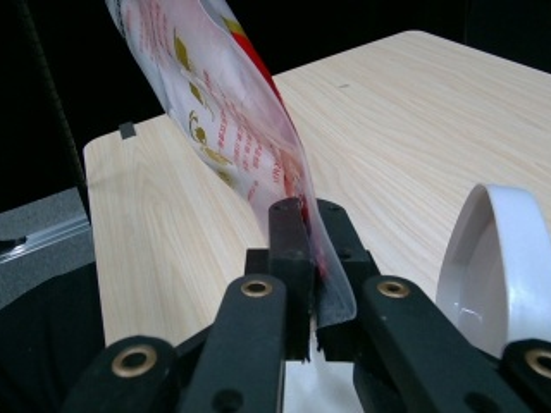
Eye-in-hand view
> Figure out the depth difference between the spot at pixel (x=114, y=143) and the closer spot at pixel (x=403, y=205)
I need it in cm. Digits only.
17.1
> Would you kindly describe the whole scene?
A black gripper with brass-coloured fittings is pinching the edge of a plastic package printed in red and gold. Behind it is a pale wood-grain tabletop, with a smooth white object at the right. The area beyond the table is mostly dark, with some grey floor at the left.
> Where along the depth axis is the pouch near (x=226, y=112), counting from the camera in cm? Digits only.
15.0
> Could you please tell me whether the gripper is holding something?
Yes, it is.
> How far is it from the pouch near (x=226, y=112) over to the spot at pixel (x=360, y=269) in cm? Digits only.
9.3
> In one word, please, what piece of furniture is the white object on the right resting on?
Table
> How much farther away does the spot at pixel (x=81, y=293) sit than the spot at pixel (x=198, y=105) in cm? Digits only.
25.9
